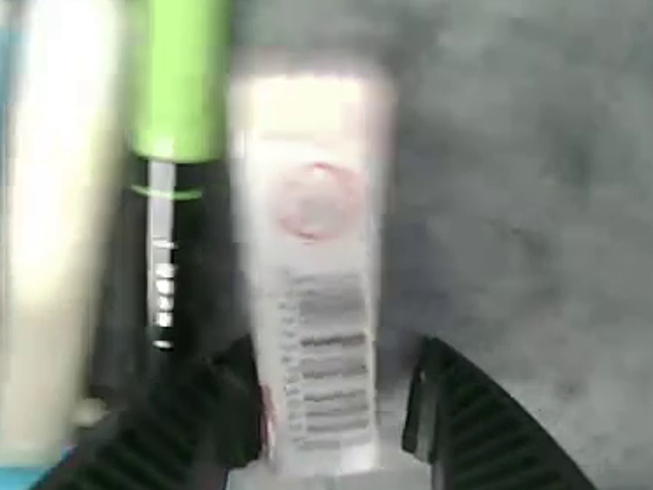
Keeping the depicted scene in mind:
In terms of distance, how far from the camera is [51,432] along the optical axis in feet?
0.407

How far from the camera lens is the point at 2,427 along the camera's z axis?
12.3cm

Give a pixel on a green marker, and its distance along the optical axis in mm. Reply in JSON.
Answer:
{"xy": [179, 50], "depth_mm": 98}

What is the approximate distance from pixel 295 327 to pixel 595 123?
50mm

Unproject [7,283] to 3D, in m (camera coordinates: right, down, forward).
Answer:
(-0.046, 0.006, 0.114)

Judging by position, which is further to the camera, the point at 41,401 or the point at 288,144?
the point at 41,401

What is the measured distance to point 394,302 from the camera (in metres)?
0.121

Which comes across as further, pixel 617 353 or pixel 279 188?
pixel 617 353

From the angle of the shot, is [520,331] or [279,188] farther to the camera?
[520,331]

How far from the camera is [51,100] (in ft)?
0.333

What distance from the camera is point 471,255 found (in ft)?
0.384

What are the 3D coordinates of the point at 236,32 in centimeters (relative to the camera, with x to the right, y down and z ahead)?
(-1.2, -2.8, 10.5)

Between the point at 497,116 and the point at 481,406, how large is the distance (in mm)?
40

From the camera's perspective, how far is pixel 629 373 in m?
0.124

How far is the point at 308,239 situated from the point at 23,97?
0.135ft

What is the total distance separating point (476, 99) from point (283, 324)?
0.132 ft

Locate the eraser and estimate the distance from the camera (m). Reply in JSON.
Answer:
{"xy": [309, 209], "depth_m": 0.099}

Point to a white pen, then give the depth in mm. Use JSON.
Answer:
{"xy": [60, 172], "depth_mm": 105}

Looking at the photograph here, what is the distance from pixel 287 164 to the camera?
0.096 metres

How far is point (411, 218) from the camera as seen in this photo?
0.377 ft
